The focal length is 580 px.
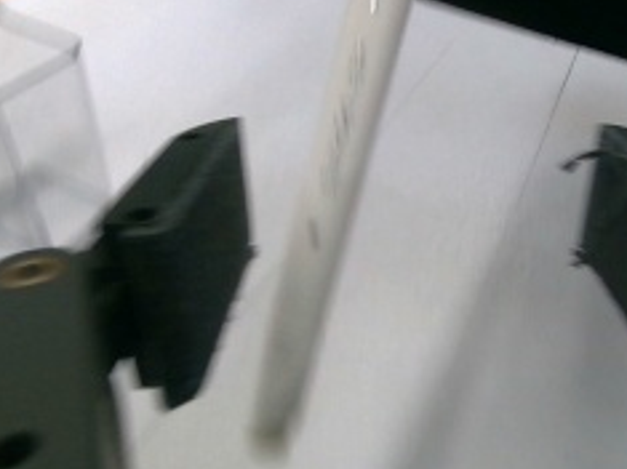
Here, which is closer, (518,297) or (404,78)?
(518,297)

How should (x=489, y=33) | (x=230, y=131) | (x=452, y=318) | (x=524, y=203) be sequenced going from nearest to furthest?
(x=230, y=131) → (x=452, y=318) → (x=524, y=203) → (x=489, y=33)

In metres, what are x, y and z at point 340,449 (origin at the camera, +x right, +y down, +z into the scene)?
(0.010, 0.078, 0.213)

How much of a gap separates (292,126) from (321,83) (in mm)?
54

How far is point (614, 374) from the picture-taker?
9.43 inches

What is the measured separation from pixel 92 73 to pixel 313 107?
14.2 centimetres

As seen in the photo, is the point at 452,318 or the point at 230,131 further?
the point at 452,318

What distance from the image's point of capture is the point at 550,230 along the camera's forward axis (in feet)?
0.98

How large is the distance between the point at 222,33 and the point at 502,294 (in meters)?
0.28

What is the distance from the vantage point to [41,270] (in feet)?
0.26

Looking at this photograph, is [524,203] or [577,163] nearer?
[524,203]

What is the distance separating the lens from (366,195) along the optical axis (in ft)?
1.02

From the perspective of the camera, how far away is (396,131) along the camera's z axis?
352 millimetres

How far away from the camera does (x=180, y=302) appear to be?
8.4 centimetres

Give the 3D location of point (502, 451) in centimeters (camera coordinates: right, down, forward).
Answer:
(7.2, 8.2, 21.4)

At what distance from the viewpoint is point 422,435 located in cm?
21.8

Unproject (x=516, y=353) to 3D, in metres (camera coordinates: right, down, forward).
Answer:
(0.088, 0.052, 0.245)

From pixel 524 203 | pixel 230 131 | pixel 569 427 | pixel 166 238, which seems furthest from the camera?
pixel 524 203

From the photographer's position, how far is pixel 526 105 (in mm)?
386

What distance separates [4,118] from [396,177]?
0.19 m

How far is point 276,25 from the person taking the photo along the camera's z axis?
17.39 inches

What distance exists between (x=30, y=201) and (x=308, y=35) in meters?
0.26

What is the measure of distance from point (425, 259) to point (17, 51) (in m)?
0.20
